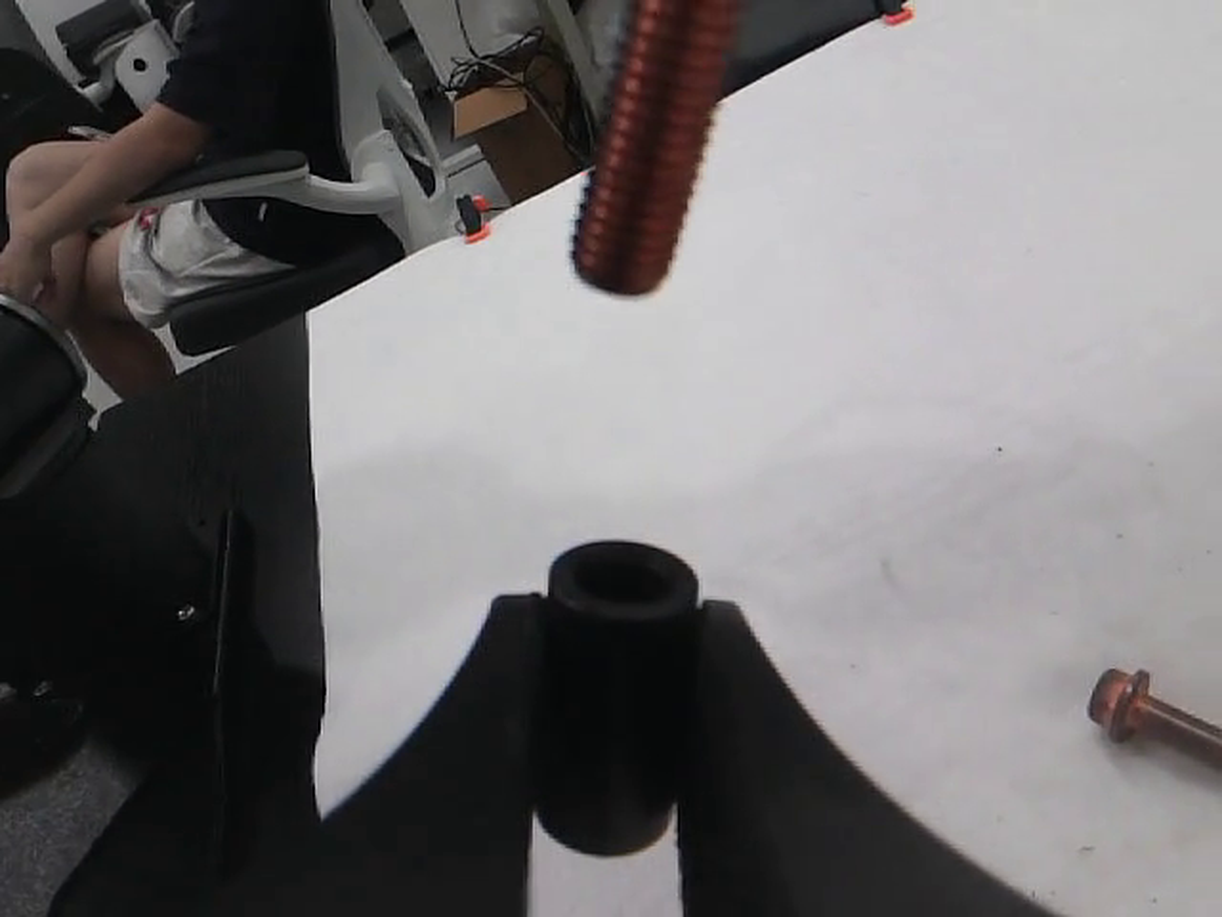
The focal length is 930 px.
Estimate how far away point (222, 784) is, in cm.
35.5
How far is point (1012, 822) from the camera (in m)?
0.241
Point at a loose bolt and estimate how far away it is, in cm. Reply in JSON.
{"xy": [1146, 713], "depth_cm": 23.8}
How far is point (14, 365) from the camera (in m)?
0.383
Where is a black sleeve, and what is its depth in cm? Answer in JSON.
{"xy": [615, 717], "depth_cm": 10.4}
